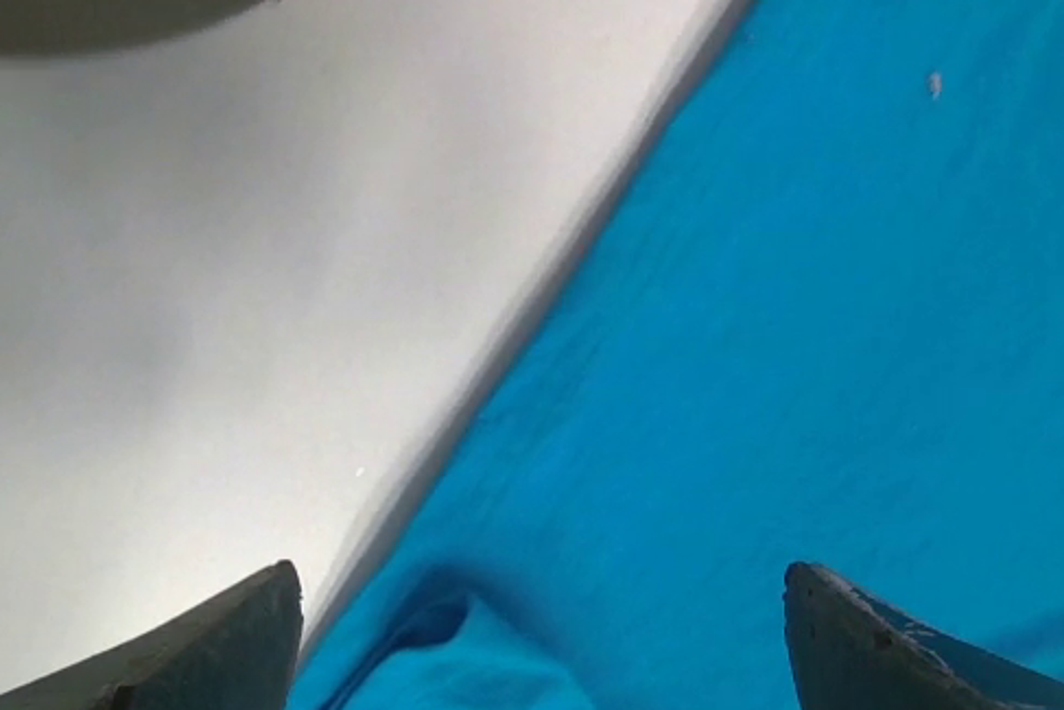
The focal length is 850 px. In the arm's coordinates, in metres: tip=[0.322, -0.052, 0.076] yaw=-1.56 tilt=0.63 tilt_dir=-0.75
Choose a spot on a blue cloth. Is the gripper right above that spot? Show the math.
Blue cloth: pixel (877, 333)
Spot straight below the gripper: (413, 452)
Offset right in the image ≈ 0.139 m
Offset up in the image ≈ 0.012 m
Image right, in the arm's axes = (cos(yaw), sin(yaw)) = (cos(-1.56), sin(-1.56)) = (0.011, -1.000)
Image up, in the arm's axes = (-sin(yaw), cos(yaw)) = (1.000, 0.011)
Move = offset right * image right + offset up * image up = 0.139 * (0.011, -1.000) + 0.012 * (1.000, 0.011) = (0.014, -0.139) m
Goal = tip + move = (0.322, -0.052) + (0.014, -0.139) = (0.336, -0.191) m
Distance to move = sqrt(0.014^2 + (-0.139)^2) = 0.140 m
Lined up (within 0.02 m)? 0.140 >= 0.02, so no
